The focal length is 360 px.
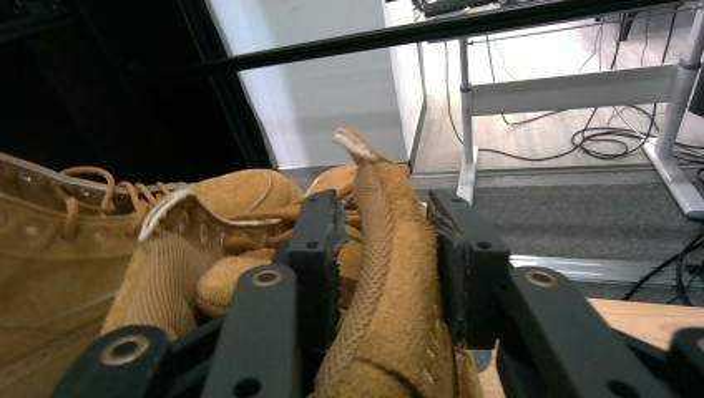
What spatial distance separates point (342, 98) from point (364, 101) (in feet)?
0.33

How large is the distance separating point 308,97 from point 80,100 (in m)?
0.86

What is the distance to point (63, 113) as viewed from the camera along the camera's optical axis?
3.588 ft

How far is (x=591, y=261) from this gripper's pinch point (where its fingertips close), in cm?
132.6

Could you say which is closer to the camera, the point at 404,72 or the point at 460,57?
the point at 460,57

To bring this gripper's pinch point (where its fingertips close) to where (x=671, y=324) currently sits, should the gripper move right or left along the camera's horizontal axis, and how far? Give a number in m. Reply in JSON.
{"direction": "right", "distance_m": 0.312}

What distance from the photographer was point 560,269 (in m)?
1.17

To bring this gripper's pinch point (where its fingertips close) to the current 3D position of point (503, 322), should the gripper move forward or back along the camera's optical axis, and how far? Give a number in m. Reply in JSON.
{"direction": "back", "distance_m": 0.037}

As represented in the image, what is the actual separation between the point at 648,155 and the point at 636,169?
98 mm

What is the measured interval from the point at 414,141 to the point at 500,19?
106.2cm

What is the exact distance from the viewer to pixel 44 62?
1038 mm

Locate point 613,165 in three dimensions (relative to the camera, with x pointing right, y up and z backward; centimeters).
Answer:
(110.3, 14.0, -150.6)

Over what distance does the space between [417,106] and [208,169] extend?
3.766 ft

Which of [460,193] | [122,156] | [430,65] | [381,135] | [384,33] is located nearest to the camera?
[384,33]

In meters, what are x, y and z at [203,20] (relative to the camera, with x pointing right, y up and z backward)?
(-0.551, 0.663, -1.337)

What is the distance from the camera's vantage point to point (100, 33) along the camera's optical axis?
118.2 centimetres

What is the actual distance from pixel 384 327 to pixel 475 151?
181.2cm

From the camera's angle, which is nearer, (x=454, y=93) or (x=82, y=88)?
(x=82, y=88)

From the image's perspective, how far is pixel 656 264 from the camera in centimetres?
110.8

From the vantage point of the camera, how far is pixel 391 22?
141.5cm

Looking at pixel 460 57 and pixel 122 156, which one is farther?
pixel 460 57

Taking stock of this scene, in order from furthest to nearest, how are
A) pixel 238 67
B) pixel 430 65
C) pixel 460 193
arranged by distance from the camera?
1. pixel 430 65
2. pixel 460 193
3. pixel 238 67

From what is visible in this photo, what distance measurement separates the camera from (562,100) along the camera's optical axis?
4.765 feet

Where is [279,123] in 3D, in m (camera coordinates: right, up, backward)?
(-0.357, 0.374, -1.806)

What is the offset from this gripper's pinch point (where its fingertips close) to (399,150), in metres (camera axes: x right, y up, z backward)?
(0.221, 0.237, -1.613)

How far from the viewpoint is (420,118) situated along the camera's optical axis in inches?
82.64

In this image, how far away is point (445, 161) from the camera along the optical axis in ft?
5.92
